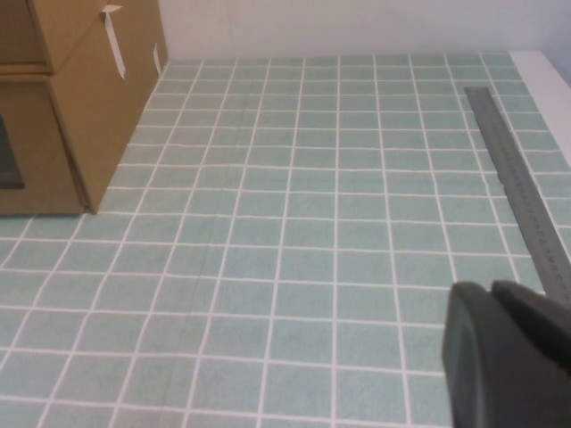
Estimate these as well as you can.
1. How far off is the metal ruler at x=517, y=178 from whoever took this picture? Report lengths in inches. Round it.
Looking through the camera, the metal ruler at x=517, y=178 is about 21 in away.
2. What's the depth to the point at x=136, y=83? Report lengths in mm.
The point at x=136, y=83 has a depth from the camera of 635 mm.
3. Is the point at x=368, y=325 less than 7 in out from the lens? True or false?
false
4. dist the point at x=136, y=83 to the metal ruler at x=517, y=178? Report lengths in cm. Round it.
The straight-line distance between the point at x=136, y=83 and the metal ruler at x=517, y=178 is 43 cm.
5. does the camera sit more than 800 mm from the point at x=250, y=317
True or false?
false
